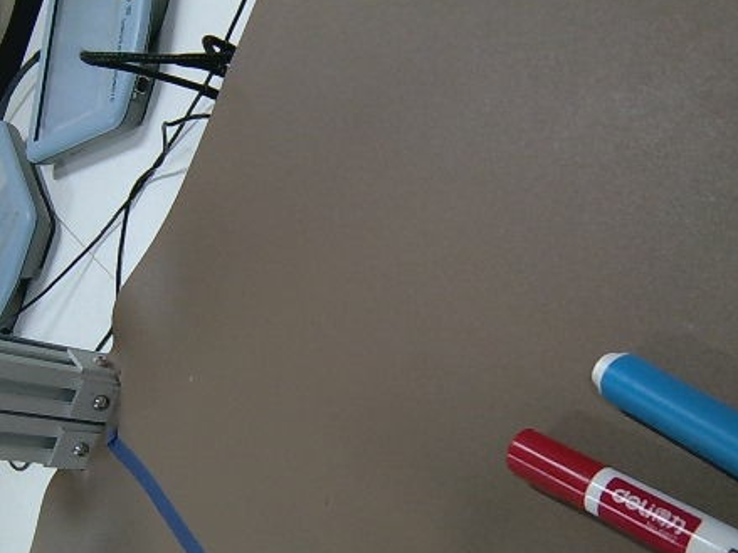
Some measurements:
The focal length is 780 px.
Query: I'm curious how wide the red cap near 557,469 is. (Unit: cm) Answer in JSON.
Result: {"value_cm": 1.6}
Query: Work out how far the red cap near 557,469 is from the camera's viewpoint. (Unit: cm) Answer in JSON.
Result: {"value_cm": 24.2}
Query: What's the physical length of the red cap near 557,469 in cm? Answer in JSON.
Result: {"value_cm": 2.8}
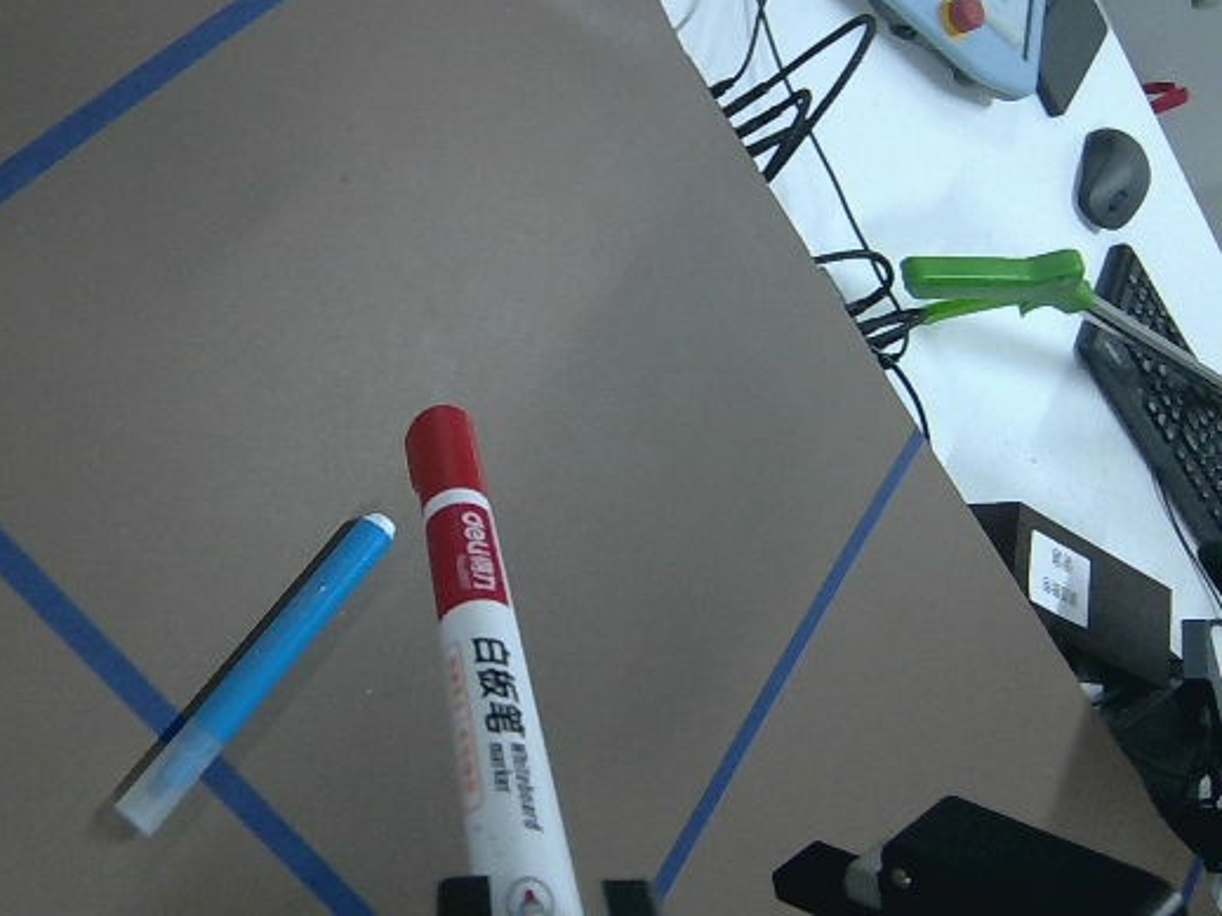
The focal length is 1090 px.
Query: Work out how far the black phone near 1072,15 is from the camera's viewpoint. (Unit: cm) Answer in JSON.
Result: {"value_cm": 103.4}
